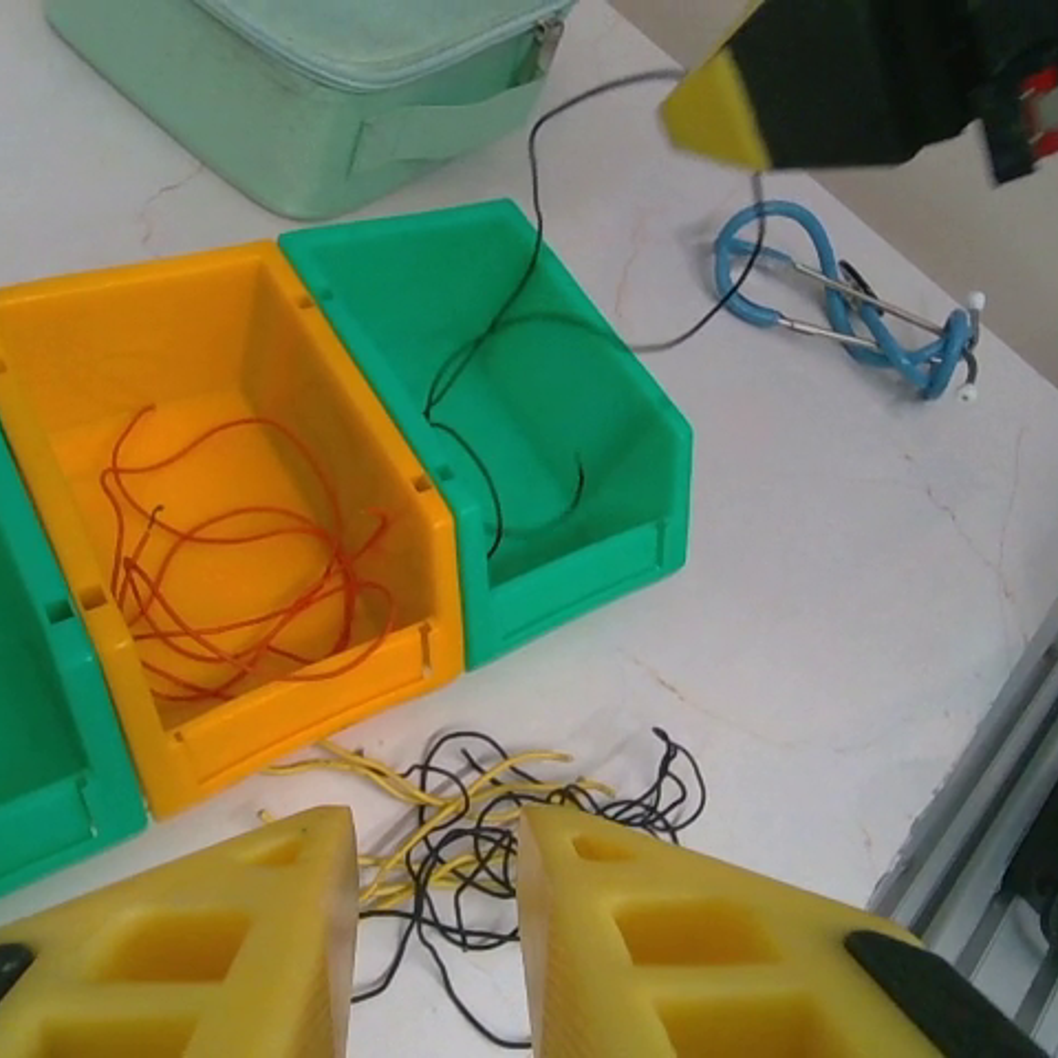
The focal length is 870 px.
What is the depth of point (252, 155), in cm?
44.3
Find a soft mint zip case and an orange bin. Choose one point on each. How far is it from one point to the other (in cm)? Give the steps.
Soft mint zip case: at (320, 104), depth ~ 40.9 cm
Orange bin: at (208, 358), depth ~ 36.5 cm
Gap across the image ~ 13.6 cm
Depth gap = 40.9 - 36.5 = 4.4 cm
Straight-line distance = sqrt(gap across the image**2 + depth gap**2) = sqrt(13.6**2 + 4.4**2) = 14.3 cm
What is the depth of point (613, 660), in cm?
38.2
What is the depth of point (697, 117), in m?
0.243
